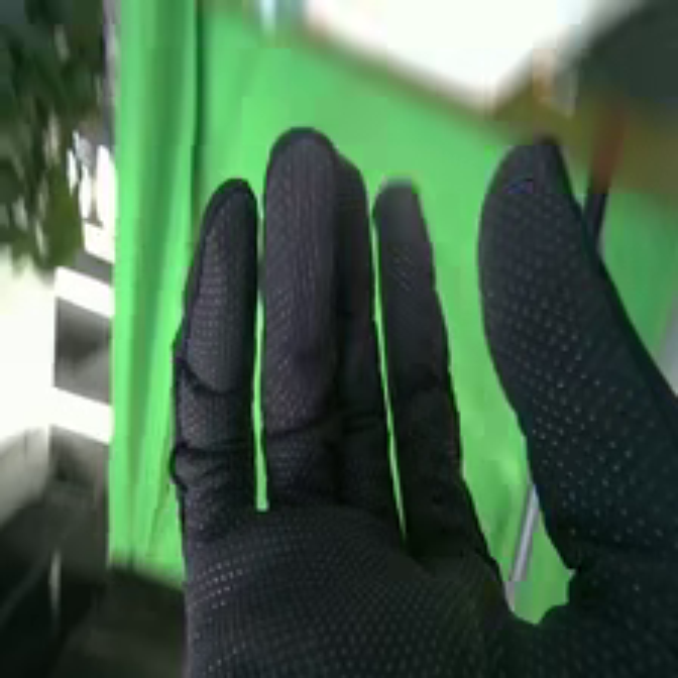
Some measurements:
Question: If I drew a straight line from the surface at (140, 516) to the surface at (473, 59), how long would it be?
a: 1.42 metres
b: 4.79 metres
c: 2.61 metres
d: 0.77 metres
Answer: a

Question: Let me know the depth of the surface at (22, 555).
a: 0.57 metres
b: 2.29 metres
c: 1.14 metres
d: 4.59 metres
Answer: b

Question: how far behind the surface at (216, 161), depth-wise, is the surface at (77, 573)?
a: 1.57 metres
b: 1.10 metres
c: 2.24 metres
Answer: b

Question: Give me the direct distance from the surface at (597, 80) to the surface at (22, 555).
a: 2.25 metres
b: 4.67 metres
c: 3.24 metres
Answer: c

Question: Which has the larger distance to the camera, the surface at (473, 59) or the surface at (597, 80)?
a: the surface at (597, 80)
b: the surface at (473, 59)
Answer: b

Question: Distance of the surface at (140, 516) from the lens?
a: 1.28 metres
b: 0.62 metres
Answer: a

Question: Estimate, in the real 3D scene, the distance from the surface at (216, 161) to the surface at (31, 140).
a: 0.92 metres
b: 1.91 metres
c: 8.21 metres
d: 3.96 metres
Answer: b

